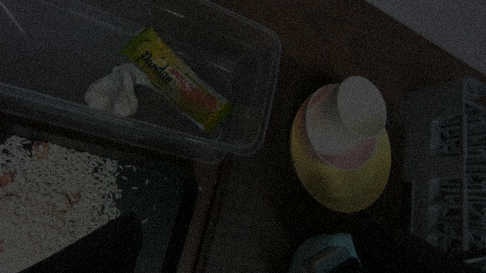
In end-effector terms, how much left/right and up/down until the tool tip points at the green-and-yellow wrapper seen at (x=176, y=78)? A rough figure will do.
In its own frame, the gripper should go toward the green-and-yellow wrapper seen at (x=176, y=78) by 3 inches left and 0 inches up.

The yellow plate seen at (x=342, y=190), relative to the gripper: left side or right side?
Relative to the gripper, the yellow plate seen at (x=342, y=190) is on the right.

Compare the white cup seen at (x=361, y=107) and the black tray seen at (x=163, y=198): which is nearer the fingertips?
Between the white cup seen at (x=361, y=107) and the black tray seen at (x=163, y=198), the closer to the fingers is the black tray.

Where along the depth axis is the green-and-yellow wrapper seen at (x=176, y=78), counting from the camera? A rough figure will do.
The distance between the camera and the green-and-yellow wrapper seen at (x=176, y=78) comes out to 11 inches.

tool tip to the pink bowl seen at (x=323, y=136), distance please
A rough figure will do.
The separation between the fingertips and the pink bowl seen at (x=323, y=136) measures 10 inches.

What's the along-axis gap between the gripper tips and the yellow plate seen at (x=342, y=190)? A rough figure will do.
The approach depth from the fingertips to the yellow plate seen at (x=342, y=190) is about 9 inches.

